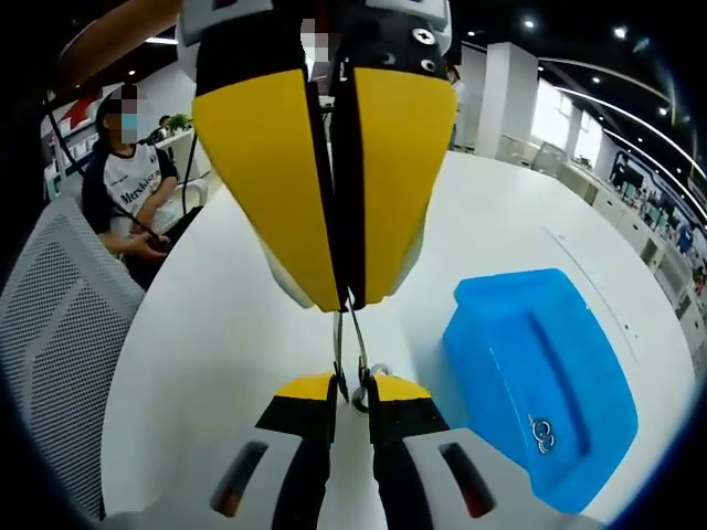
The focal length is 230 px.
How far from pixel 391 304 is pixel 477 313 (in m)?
0.081

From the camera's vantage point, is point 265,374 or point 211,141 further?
point 265,374

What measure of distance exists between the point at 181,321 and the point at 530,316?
0.310 meters

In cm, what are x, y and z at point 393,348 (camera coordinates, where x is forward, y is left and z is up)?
(15.5, -2.6, -5.4)

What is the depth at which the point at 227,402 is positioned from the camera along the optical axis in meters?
0.116

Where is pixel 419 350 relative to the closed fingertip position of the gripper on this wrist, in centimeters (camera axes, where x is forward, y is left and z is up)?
(2.8, -4.1, 0.6)

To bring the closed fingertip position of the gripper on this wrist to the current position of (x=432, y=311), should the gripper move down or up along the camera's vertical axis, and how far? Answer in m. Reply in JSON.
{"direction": "up", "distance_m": 0.029}

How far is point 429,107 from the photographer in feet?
0.112

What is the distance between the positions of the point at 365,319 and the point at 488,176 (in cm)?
52.1

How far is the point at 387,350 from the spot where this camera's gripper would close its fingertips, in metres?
0.034

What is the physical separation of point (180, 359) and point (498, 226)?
1.304ft

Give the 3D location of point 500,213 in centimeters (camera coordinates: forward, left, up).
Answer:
(32.4, -23.9, 9.4)

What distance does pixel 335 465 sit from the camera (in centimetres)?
9.5

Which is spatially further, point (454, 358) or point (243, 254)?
point (243, 254)

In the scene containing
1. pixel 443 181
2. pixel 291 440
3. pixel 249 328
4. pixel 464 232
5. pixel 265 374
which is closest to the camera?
pixel 291 440

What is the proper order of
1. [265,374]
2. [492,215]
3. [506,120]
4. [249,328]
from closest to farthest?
1. [265,374]
2. [249,328]
3. [492,215]
4. [506,120]

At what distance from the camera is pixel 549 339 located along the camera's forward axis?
5.77 inches

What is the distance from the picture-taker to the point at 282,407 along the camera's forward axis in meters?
0.072

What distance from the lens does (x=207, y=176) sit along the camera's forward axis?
2.683m

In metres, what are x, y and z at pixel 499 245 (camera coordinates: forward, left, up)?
(0.255, -0.182, 0.032)

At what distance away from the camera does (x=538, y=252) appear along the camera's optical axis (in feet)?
0.827

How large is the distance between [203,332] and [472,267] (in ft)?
0.839

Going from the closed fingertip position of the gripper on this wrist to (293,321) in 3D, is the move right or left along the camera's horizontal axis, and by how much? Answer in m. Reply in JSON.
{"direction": "left", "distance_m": 0.051}

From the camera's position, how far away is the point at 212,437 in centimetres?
9.6

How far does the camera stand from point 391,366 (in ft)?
0.474

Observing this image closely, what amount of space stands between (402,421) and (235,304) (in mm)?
161

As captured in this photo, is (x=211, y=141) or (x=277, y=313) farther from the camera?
(x=277, y=313)
